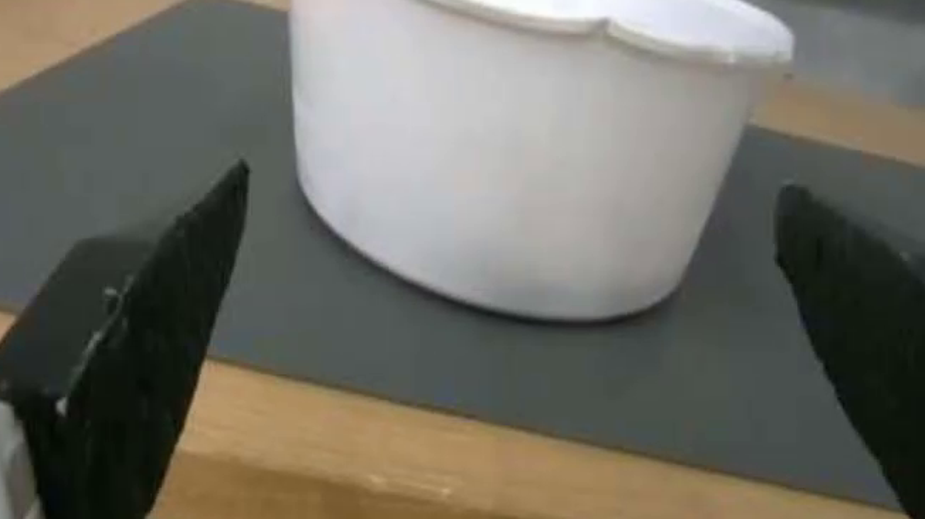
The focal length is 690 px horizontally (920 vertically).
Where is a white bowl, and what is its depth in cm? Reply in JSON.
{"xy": [521, 102], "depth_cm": 22.8}
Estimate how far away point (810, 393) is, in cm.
27.5
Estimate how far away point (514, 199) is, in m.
0.244
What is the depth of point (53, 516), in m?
0.079
